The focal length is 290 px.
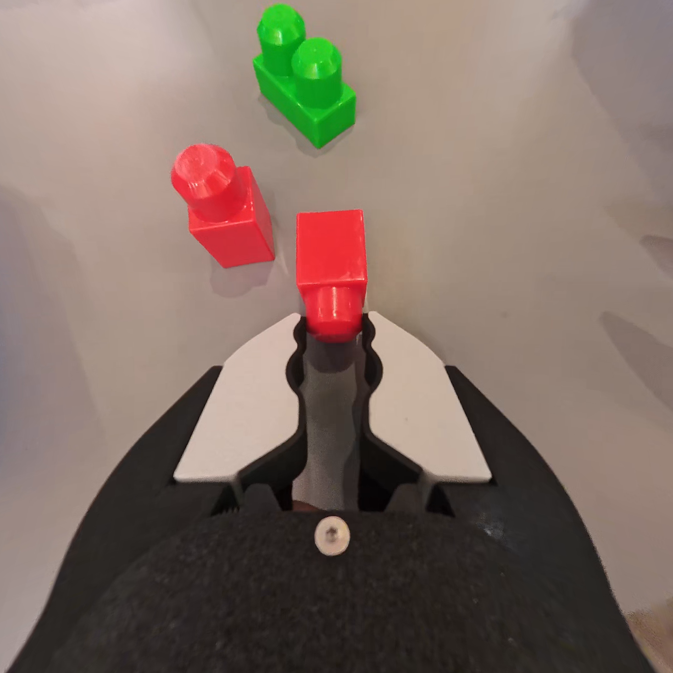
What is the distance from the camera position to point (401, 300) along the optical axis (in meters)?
0.161

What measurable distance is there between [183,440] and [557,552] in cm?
8.0

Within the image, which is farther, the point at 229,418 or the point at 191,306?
the point at 191,306

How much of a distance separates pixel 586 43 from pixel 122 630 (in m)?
0.341

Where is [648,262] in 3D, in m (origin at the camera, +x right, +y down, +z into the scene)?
(0.173, -0.041, 0.158)

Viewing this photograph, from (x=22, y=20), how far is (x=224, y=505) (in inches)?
15.13

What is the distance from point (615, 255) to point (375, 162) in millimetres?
148

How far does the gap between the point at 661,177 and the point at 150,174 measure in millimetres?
312

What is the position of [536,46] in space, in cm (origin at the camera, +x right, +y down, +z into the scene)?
(13.4, -19.5, 19.1)

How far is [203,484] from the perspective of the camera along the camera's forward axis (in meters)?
0.061

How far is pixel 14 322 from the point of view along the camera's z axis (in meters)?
0.169

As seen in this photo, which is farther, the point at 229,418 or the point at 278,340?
the point at 278,340

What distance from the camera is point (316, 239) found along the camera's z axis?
130 millimetres

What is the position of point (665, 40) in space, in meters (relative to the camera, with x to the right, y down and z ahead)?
(0.216, -0.194, 0.187)

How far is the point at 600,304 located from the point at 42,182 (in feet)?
1.140

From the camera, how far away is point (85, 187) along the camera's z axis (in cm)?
18.6

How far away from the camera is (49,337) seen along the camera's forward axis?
6.53 inches

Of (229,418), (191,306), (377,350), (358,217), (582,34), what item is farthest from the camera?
(582,34)

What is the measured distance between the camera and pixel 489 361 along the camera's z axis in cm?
15.1

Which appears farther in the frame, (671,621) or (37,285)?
(37,285)

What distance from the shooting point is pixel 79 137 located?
0.636 feet

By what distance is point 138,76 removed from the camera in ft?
0.664

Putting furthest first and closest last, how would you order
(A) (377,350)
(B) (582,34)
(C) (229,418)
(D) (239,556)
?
(B) (582,34), (A) (377,350), (C) (229,418), (D) (239,556)
